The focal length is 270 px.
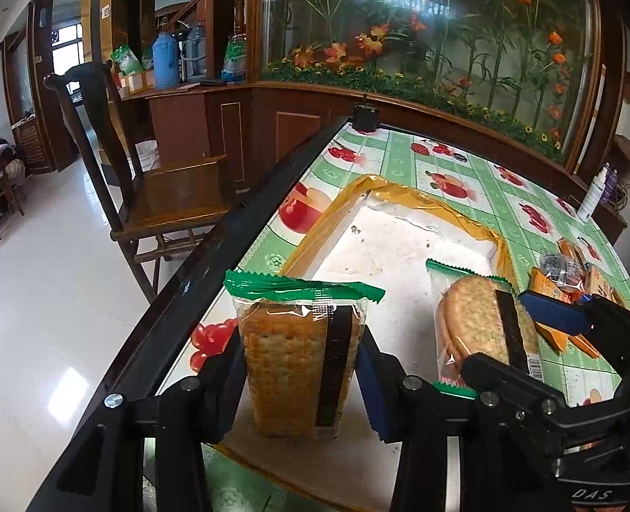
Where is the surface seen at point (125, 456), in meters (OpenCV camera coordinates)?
(-0.049, 0.053, 0.042)

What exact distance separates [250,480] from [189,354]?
0.094m

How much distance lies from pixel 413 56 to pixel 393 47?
10.6 cm

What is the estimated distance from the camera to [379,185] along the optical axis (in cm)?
29.1

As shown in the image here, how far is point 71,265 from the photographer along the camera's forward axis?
43.89 inches

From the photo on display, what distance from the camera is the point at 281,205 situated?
0.285 m

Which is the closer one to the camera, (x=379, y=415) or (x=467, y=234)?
(x=379, y=415)

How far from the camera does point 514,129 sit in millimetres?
986

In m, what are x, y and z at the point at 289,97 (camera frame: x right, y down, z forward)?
(-0.116, -0.781, 1.160)

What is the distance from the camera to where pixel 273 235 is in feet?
0.839

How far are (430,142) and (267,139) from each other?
100.1 centimetres

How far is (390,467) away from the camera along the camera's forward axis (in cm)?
12.3

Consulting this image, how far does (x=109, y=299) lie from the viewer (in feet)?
3.341

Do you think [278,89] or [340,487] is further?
[278,89]

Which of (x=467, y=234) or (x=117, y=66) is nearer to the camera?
(x=467, y=234)

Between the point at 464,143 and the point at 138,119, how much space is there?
2028 millimetres

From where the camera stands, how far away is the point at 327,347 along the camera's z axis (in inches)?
3.84

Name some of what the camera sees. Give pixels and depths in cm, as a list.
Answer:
- wooden chair (147, 193): 79.2 cm
